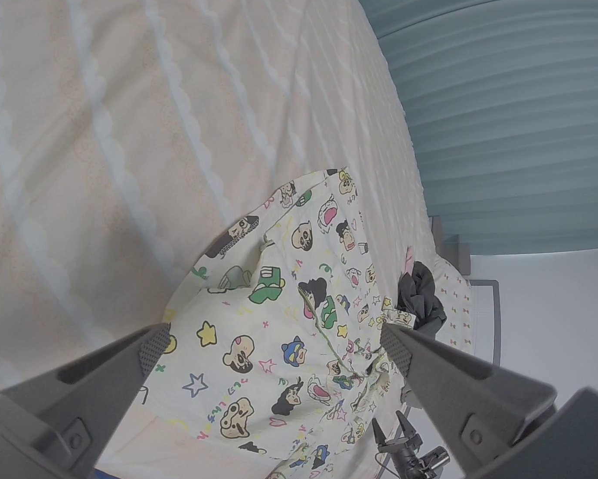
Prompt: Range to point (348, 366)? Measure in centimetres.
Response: Close to 40.5cm.

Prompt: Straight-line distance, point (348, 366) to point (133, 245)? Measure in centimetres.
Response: Estimated: 41.8cm.

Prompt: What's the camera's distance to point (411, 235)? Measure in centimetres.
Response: The depth is 84.4cm.

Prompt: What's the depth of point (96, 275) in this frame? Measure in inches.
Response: Roughly 4.7in from the viewpoint.

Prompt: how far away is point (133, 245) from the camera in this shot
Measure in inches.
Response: 5.5in or so.

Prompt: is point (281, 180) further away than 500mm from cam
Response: No

